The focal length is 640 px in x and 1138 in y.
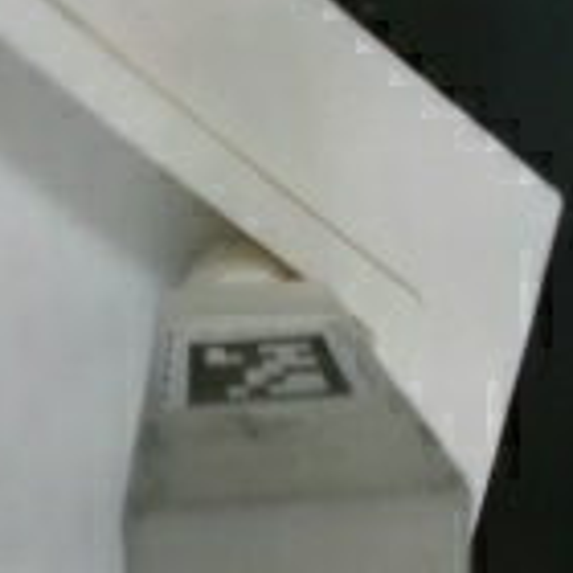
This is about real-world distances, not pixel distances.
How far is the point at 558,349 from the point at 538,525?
0.98 inches

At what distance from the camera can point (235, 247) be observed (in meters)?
0.13

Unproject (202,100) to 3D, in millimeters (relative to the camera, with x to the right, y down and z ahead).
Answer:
(-15, -19, 116)

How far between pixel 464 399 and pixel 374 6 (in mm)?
53

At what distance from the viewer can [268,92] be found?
11.8 cm

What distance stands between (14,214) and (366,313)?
2.98 inches

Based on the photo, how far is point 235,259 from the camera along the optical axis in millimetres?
130

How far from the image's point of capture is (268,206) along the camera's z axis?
0.392 feet

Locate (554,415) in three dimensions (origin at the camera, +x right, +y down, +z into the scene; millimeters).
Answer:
(64, 18, 163)

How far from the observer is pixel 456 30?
0.494ft

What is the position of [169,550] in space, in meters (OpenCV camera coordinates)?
(-0.011, 0.014, 0.058)

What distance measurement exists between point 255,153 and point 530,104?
7.2 centimetres

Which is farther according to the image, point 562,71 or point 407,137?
point 562,71

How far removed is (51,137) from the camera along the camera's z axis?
13.5 centimetres

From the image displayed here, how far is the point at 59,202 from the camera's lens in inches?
5.39

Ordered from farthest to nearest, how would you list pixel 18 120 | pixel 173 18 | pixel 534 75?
1. pixel 534 75
2. pixel 18 120
3. pixel 173 18

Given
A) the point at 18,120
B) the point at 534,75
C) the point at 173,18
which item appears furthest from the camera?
the point at 534,75

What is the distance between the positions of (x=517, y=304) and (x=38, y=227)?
0.10 metres

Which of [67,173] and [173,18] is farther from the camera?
[67,173]

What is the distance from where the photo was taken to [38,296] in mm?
138

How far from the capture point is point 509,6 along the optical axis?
0.498 feet

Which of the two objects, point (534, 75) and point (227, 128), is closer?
point (227, 128)

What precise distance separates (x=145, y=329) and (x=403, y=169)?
0.06 m
